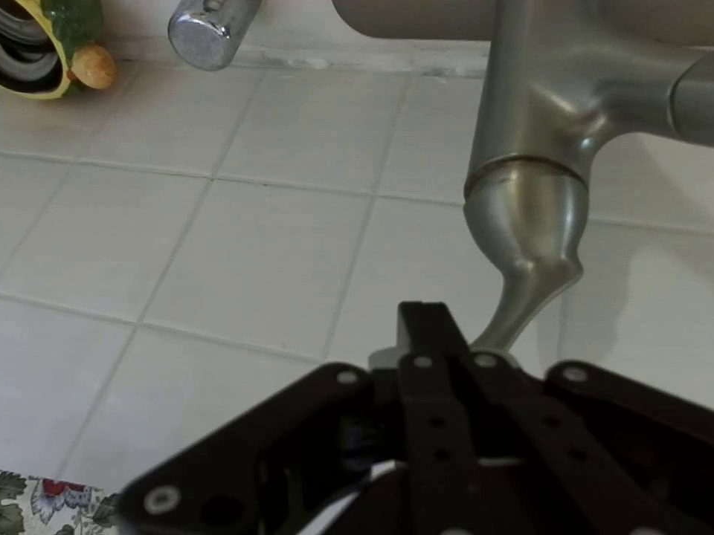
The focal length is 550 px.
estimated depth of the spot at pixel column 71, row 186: 36.5 centimetres
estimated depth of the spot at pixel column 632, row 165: 31.8 centimetres
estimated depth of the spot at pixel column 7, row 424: 27.8 centimetres
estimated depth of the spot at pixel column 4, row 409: 28.2 centimetres
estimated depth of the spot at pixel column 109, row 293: 31.5 centimetres
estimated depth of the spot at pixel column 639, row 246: 29.1 centimetres
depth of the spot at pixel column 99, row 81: 37.8 centimetres
